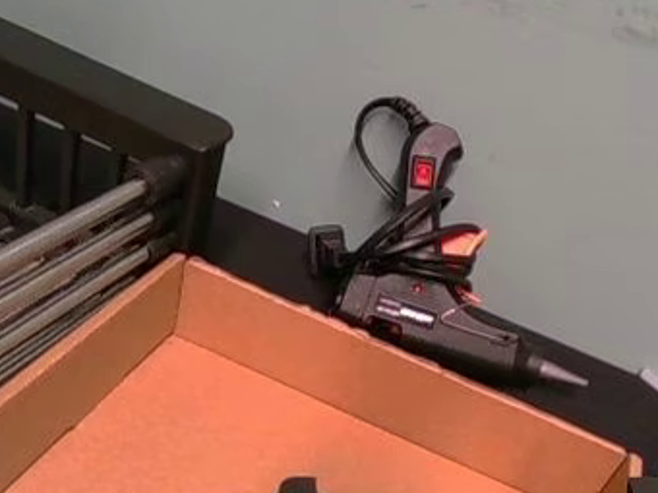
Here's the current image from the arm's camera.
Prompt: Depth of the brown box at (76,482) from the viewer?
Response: roughly 0.266 m

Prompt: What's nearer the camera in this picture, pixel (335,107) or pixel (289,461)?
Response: pixel (289,461)

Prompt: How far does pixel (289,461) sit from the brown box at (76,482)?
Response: roughly 0.074 m

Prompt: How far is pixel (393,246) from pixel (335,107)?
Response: roughly 0.088 m

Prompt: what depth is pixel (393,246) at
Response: roughly 0.348 m

